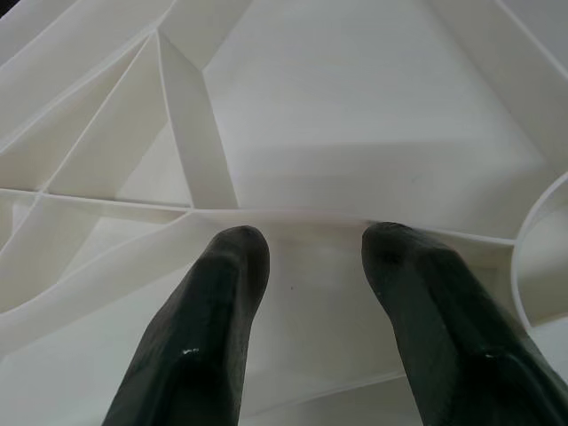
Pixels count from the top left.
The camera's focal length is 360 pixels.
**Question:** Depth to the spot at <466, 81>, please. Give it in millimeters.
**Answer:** ~129 mm

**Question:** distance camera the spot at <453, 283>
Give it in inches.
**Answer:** ~2.5 in

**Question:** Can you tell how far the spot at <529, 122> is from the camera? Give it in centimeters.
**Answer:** ~11.7 cm

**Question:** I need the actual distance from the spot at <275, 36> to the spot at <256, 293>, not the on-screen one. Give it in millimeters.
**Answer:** ~124 mm

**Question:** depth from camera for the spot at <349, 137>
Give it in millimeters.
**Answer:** ~138 mm

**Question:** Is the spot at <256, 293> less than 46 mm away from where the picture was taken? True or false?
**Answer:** false

